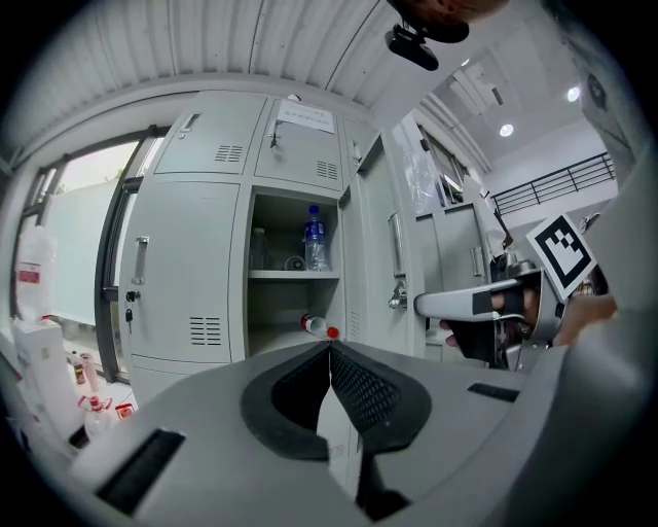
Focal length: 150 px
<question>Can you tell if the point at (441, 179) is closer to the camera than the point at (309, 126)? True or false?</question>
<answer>False</answer>
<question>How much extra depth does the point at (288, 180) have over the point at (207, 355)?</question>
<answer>Roughly 133 mm.</answer>
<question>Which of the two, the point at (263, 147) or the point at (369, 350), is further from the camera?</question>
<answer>The point at (263, 147), I'd say.</answer>
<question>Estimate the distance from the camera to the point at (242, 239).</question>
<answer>Close to 321 mm.</answer>
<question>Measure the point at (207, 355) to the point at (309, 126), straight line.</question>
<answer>The distance is about 748 mm.</answer>
